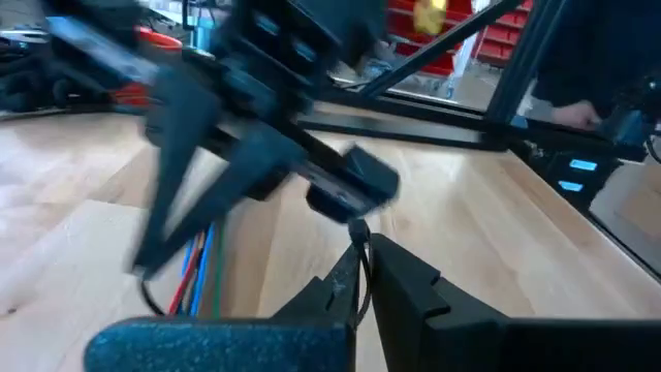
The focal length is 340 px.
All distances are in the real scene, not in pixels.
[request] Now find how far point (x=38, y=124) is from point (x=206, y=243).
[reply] 23.1cm.
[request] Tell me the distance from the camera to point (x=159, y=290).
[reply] 17.9cm.
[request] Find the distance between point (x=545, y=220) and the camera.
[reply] 33.4cm.
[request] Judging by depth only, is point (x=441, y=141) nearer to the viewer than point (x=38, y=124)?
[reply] No.
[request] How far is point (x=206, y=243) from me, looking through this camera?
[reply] 21.2cm.
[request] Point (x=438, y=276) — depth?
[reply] 7.4cm.
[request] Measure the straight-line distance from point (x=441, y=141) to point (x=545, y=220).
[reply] 17.2cm.
